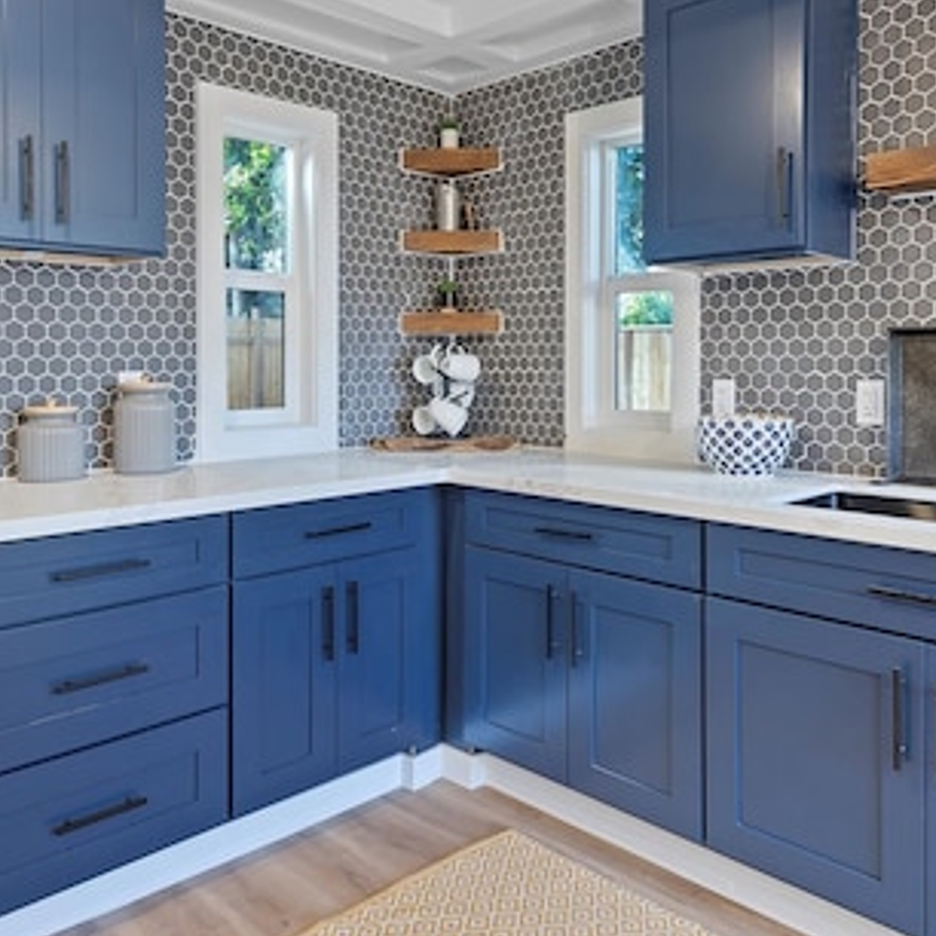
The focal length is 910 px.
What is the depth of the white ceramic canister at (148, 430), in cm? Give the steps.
Endpoints: (141, 372), (141, 475)
Actual span ≈ 30.3 cm
Span in pixels = 475 - 372 = 103 px
Depth = focal length · actual span / span in pixels = 910 · 30.3 / 103 = 267.7 cm
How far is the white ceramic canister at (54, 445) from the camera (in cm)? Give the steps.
Endpoints: (50, 397), (50, 483)
Actual span ≈ 23.5 cm
Span in pixels = 483 - 397 = 86 px
Depth = focal length · actual span / span in pixels = 910 · 23.5 / 86 = 248.7 cm
